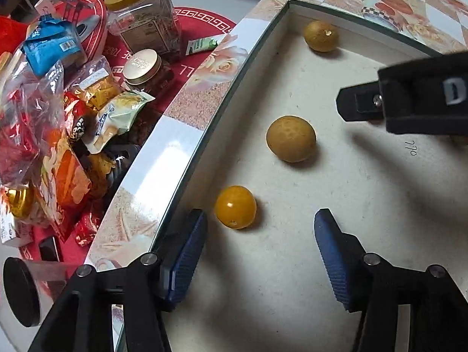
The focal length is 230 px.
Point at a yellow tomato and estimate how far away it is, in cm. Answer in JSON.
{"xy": [236, 204], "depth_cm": 11.3}
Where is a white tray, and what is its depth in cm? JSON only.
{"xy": [259, 317], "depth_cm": 10.6}
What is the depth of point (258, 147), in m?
0.145
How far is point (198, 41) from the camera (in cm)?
44.9
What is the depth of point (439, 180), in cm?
13.1
